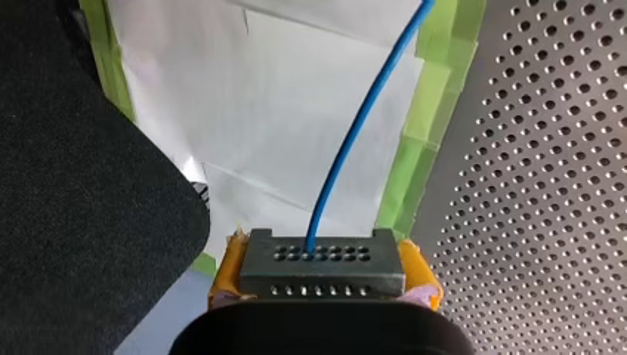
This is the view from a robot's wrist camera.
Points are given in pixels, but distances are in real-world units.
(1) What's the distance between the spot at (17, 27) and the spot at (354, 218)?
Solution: It's about 0.462 meters.
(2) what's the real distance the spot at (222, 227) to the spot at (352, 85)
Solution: ~0.349 meters
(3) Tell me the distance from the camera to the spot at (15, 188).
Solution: I'd estimate 0.504 meters.
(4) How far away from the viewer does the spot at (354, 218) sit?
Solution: Depth: 0.559 meters.
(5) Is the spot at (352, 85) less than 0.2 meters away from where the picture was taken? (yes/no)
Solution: no
